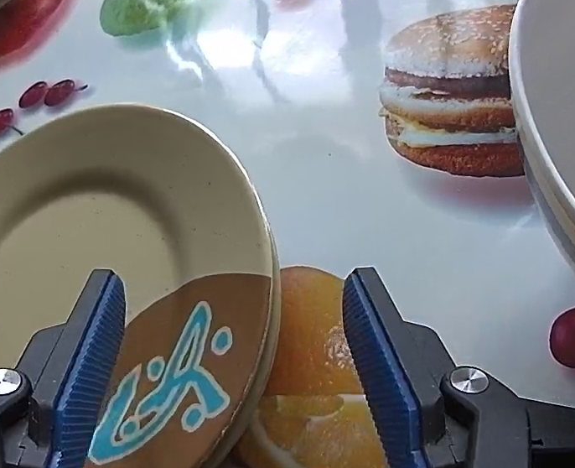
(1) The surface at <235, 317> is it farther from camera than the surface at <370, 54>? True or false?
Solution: False.
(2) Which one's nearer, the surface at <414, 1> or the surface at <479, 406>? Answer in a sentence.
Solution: The surface at <479, 406> sits closer.
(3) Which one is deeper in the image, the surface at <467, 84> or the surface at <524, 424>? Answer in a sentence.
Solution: The surface at <467, 84> lies farther out.
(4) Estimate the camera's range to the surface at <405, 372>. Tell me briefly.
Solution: Looks like 85mm.
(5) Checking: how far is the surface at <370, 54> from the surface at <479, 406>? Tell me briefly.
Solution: Looks like 155mm.
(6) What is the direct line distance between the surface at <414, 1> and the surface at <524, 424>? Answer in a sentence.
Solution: I'd say 185mm.
